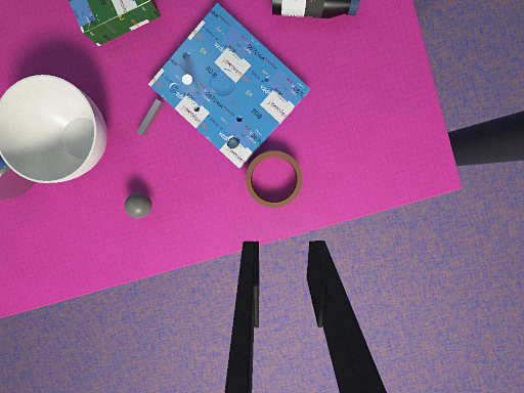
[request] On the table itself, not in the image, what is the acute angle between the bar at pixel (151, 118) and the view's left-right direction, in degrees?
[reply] 58
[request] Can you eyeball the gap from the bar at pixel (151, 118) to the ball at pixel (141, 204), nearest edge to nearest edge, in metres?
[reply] 0.097
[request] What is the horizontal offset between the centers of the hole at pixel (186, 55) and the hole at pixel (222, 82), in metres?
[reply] 0.073
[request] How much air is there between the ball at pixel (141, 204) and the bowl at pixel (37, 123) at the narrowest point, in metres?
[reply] 0.068
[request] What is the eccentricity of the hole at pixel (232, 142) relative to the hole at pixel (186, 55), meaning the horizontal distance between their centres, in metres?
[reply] 0.159
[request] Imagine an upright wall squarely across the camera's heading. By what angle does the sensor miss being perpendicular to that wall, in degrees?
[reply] 4
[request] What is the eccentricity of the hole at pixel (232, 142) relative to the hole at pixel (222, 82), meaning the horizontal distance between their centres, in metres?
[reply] 0.098
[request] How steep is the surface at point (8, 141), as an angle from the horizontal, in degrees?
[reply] 79
